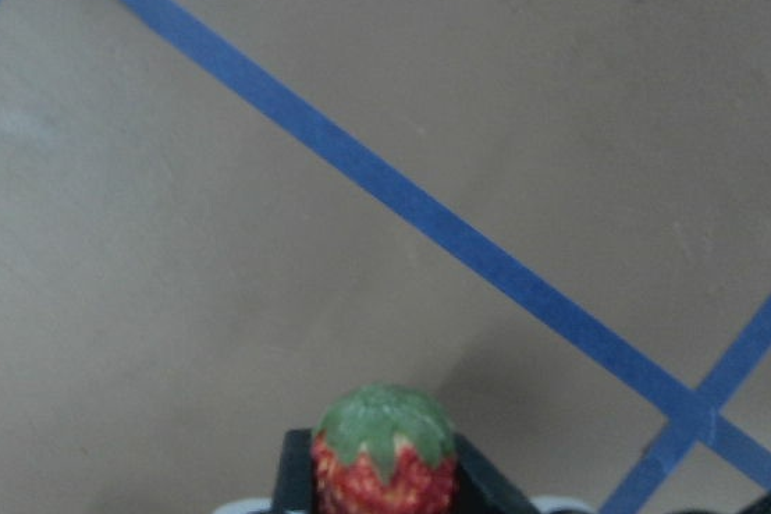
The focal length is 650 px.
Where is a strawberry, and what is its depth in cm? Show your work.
Pixel: (384, 458)
Endpoints: (315, 470), (454, 470)
Size in the image = 454 - 315 = 139 px
True size: about 2.8 cm
Distance from the camera = focal length * true size / size in the image = 650 * 2.8 / 139 = 13.1 cm
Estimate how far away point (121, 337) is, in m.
0.19
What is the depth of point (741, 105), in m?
0.18
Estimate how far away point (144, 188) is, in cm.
18.7
